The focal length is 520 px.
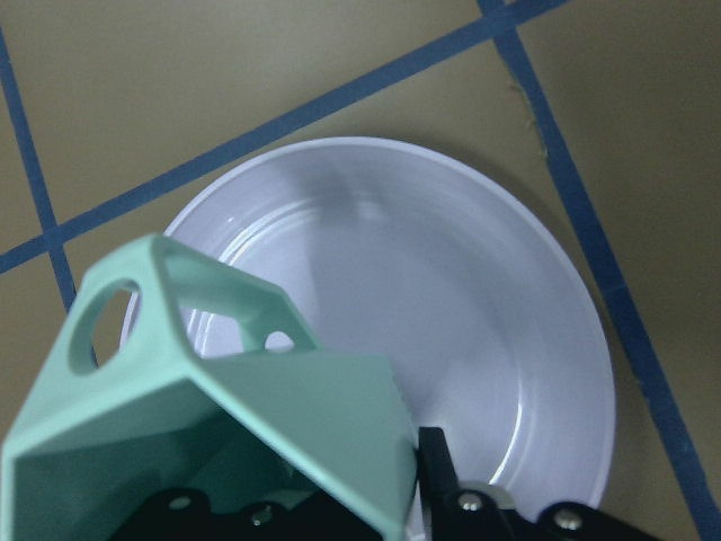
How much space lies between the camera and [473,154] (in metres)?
0.216

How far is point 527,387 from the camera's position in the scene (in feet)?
0.663

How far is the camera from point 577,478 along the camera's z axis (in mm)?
188

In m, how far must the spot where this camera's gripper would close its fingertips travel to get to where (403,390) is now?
0.058

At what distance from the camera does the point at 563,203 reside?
0.206 metres

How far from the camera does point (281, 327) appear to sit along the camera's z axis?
20.9 cm

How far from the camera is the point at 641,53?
19.9 centimetres

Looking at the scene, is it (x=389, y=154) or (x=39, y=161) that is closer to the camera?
(x=389, y=154)

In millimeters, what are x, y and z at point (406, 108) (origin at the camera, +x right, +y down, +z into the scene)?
(17, -69, 223)

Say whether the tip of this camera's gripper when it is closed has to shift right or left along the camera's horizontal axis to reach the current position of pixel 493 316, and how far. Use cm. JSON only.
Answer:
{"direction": "right", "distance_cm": 3.9}

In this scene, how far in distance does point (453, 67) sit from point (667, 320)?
131 millimetres

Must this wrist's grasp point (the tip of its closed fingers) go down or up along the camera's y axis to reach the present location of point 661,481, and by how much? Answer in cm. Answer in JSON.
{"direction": "down", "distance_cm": 2.2}

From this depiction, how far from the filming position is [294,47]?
236mm

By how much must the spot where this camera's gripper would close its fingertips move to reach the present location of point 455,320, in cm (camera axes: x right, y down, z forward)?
(2.5, -3.8, 5.1)

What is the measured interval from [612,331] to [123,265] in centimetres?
17.4

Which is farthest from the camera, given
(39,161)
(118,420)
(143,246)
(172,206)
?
(39,161)

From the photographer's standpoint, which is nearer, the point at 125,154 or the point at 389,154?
the point at 389,154

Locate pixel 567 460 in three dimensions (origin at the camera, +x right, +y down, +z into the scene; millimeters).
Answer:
(74, 70, 192)

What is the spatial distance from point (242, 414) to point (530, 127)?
16.1 centimetres

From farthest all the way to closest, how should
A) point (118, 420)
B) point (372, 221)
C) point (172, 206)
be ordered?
point (172, 206)
point (372, 221)
point (118, 420)

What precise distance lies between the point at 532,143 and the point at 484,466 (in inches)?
5.14

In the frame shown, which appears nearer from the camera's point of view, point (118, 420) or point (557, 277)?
point (118, 420)

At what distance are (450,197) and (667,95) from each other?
3.57 inches

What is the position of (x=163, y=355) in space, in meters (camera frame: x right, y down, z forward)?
(-0.045, 0.019, 0.115)

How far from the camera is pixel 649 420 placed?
19.8cm

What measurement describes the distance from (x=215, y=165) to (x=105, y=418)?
0.154 m

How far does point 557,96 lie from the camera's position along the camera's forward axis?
0.207 m
